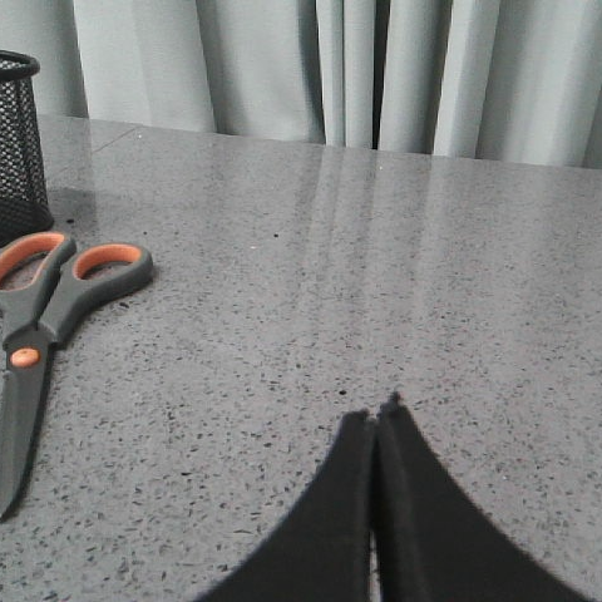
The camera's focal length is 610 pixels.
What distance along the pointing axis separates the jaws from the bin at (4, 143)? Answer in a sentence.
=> The axial distance from the jaws to the bin at (4, 143) is 0.255 m.
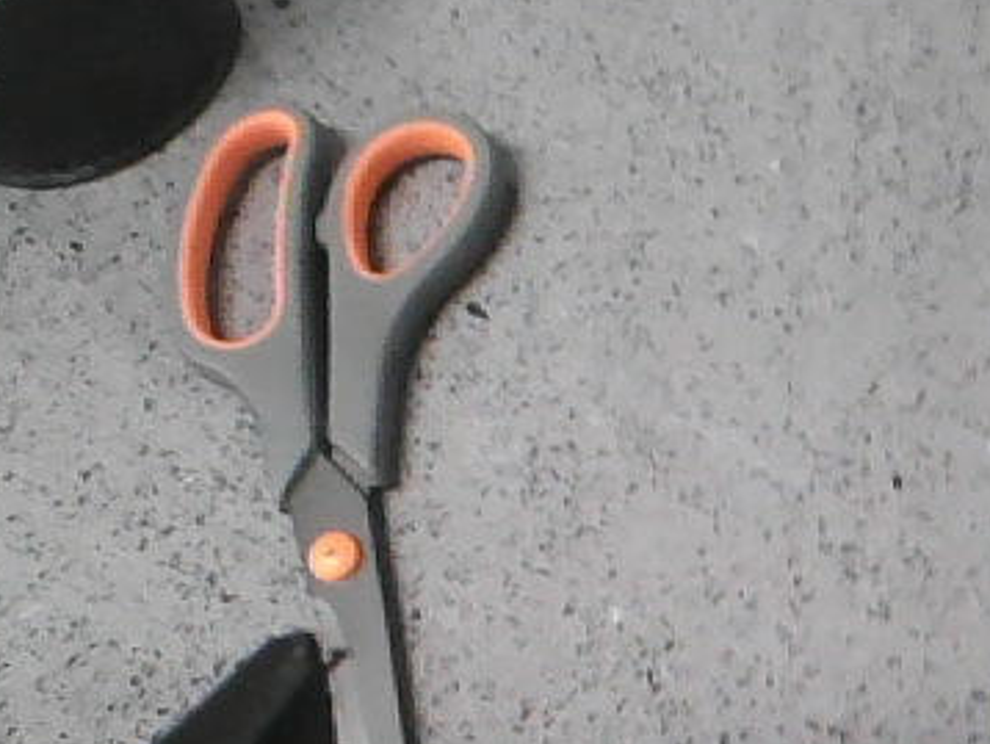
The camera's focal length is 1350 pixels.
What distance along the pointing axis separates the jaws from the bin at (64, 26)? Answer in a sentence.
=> The axial distance from the jaws to the bin at (64, 26) is 0.229 m.
